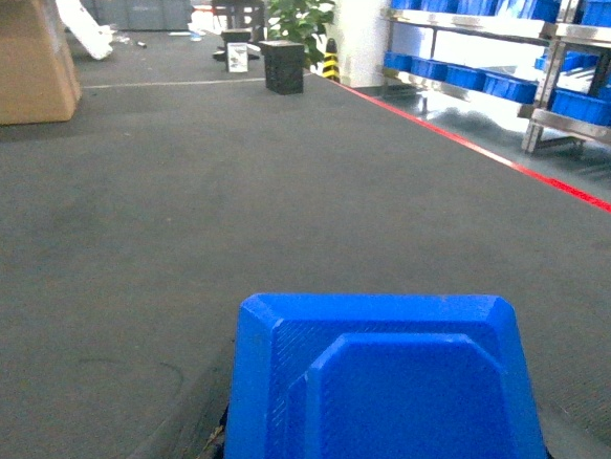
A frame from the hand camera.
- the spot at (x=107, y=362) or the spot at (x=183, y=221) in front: The spot at (x=107, y=362).
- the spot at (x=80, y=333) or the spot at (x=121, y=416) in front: The spot at (x=121, y=416).
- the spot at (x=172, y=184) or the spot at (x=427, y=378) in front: The spot at (x=427, y=378).
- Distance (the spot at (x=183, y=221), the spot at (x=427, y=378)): 21.9 in.
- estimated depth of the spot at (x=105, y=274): 18.8 in.
